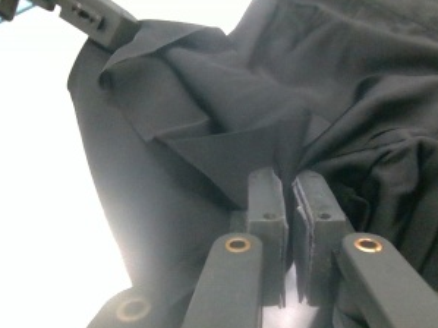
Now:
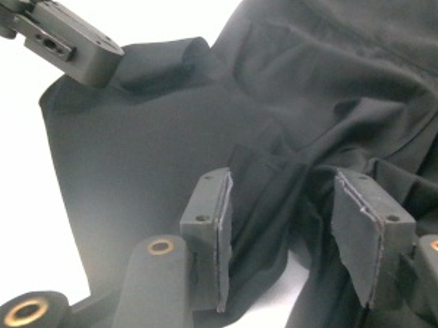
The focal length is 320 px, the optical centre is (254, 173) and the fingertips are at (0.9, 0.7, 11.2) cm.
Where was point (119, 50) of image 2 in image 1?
[137, 21]
